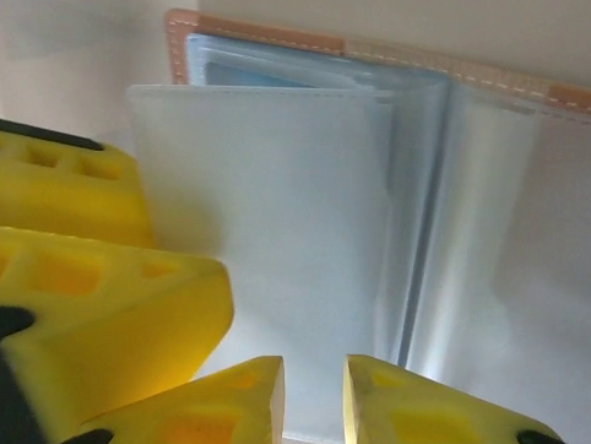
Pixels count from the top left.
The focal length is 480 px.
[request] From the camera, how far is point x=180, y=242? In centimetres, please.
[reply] 10.5
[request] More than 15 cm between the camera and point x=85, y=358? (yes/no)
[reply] no
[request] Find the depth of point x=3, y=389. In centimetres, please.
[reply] 6.3
